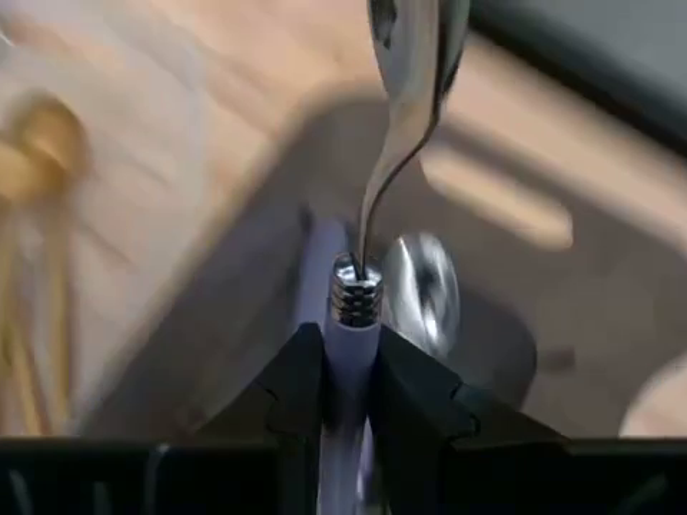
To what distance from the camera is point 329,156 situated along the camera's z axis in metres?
0.25

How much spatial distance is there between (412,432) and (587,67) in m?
0.28

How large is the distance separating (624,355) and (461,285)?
8.1 centimetres

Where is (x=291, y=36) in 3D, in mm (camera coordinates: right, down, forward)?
(-32, -134, 279)

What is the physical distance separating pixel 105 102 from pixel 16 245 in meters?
0.09

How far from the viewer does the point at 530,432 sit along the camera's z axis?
0.200 ft

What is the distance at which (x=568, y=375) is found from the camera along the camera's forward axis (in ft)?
0.72

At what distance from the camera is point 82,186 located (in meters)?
0.23

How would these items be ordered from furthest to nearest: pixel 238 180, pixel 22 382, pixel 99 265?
1. pixel 238 180
2. pixel 99 265
3. pixel 22 382

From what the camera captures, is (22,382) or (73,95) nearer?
(22,382)

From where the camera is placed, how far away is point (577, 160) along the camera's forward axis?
269 mm

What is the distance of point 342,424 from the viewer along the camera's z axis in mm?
92

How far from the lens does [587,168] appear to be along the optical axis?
0.27 metres

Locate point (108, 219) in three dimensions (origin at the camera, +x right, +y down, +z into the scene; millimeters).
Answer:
(-116, -19, 220)

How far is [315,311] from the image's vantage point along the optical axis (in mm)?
214

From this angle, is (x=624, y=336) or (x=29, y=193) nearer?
(x=29, y=193)
